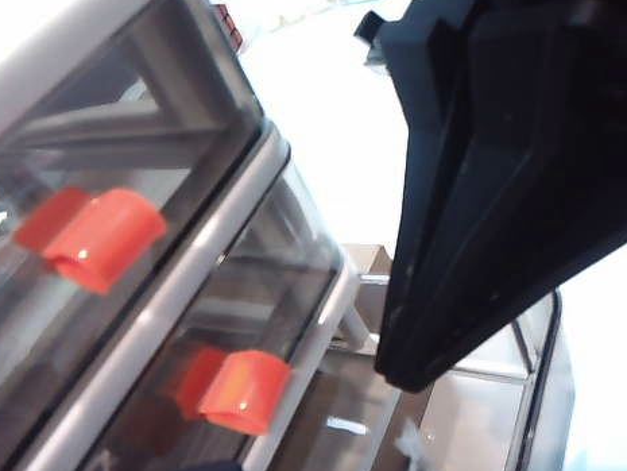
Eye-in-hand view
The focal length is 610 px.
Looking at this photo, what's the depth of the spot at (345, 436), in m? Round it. around 0.20m
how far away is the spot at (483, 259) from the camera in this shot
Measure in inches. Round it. around 5in
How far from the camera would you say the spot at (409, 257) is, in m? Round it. around 0.14m
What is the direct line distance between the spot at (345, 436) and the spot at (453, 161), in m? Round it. around 0.10m
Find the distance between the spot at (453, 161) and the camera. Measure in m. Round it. around 0.14m
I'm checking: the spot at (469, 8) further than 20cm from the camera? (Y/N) N
